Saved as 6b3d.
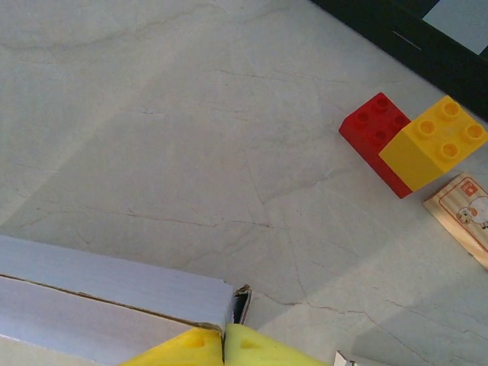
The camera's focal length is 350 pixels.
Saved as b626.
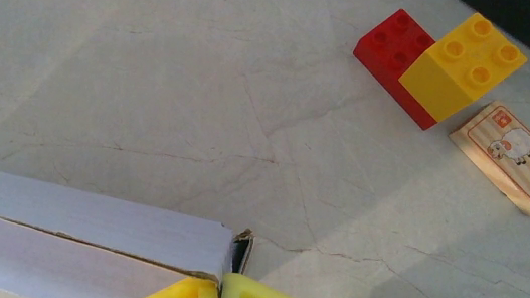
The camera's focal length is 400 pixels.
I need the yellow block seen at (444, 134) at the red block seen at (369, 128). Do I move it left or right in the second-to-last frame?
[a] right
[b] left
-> [b] left
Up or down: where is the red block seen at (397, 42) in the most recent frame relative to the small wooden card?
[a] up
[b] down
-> [a] up
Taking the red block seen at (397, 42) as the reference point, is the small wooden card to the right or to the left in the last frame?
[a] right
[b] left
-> [a] right
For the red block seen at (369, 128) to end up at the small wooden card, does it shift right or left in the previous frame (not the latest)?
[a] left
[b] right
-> [b] right
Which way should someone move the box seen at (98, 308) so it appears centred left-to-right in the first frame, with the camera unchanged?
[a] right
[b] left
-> [a] right
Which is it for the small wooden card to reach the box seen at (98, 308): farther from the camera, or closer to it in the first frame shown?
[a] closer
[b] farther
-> [a] closer
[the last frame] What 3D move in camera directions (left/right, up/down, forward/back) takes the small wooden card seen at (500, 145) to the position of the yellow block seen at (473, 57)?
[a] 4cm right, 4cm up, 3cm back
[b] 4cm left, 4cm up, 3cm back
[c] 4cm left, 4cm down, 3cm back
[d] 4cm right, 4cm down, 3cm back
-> [b] 4cm left, 4cm up, 3cm back
